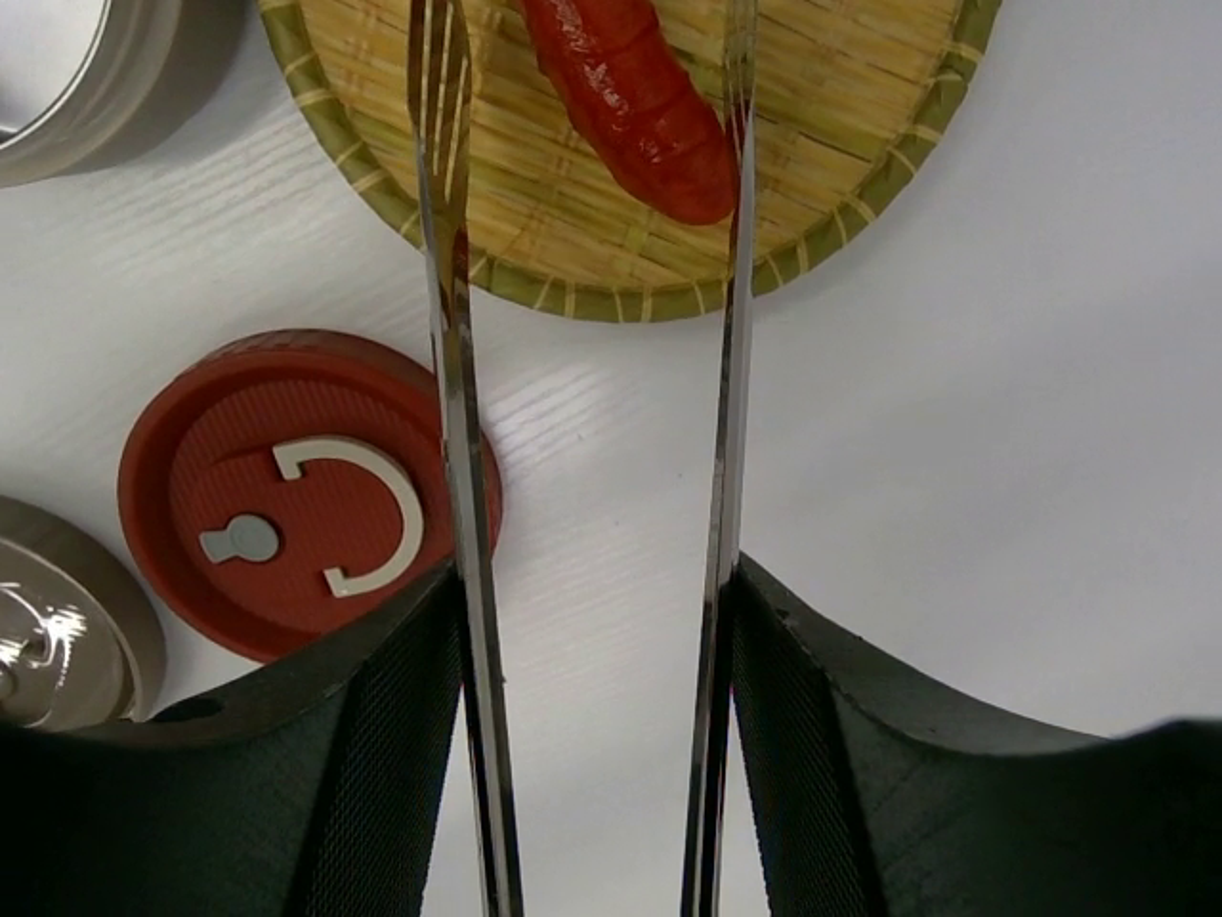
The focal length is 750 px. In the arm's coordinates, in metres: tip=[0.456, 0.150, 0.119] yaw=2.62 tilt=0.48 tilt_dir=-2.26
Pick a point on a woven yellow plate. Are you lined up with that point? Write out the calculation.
Woven yellow plate: at (863, 77)
Spot straight below the gripper: (569, 406)
Gap right in the image ≈ 0.075 m
Gap up in the image ≈ 0.094 m
Image right, in the arm's axes = (cos(yaw), sin(yaw)) = (cos(2.62), sin(2.62)) = (-0.867, 0.498)
Image up, in the arm's axes = (-sin(yaw), cos(yaw)) = (-0.498, -0.867)
Move = gap right × image right + gap up × image up = 0.075 × (-0.867, 0.498) + 0.094 × (-0.498, -0.867) = (-0.112, -0.044) m
Target = tip + move = (0.456, 0.150) + (-0.112, -0.044) = (0.344, 0.106) m
Length of the move = √((-0.112)² + (-0.044)²) = 0.120 m
Lined up (within 0.02 m)? 0.120 ≥ 0.02, so no
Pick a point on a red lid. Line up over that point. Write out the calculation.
Red lid: at (287, 495)
Spot straight below the gripper: (569, 406)
Gap right in the image ≈ -0.089 m
Gap up in the image ≈ -0.024 m
Image right, in the arm's axes = (cos(yaw), sin(yaw)) = (cos(2.62), sin(2.62)) = (-0.867, 0.498)
Image up, in the arm's axes = (-sin(yaw), cos(yaw)) = (-0.498, -0.867)
Move = gap right × image right + gap up × image up = -0.089 × (-0.867, 0.498) + (-0.024) × (-0.498, -0.867) = (0.089, -0.024) m
Target = tip + move = (0.456, 0.150) + (0.089, -0.024) = (0.545, 0.126) m
Length of the move = √(0.089² + (-0.024)²) = 0.092 m
Lined up to begin with (within 0.02 m)? 0.092 ≥ 0.02, so no
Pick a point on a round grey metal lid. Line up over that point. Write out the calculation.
Round grey metal lid: at (83, 644)
Spot straight below the gripper: (569, 406)
Gap right in the image ≈ -0.172 m
Gap up in the image ≈ -0.086 m
Image right, in the arm's axes = (cos(yaw), sin(yaw)) = (cos(2.62), sin(2.62)) = (-0.867, 0.498)
Image up, in the arm's axes = (-sin(yaw), cos(yaw)) = (-0.498, -0.867)
Move = gap right × image right + gap up × image up = -0.172 × (-0.867, 0.498) + (-0.086) × (-0.498, -0.867) = (0.192, -0.011) m
Target = tip + move = (0.456, 0.150) + (0.192, -0.011) = (0.648, 0.139) m
Length of the move = √(0.192² + (-0.011)²) = 0.192 m
Lined up to begin with (within 0.02 m)? 0.192 ≥ 0.02, so no
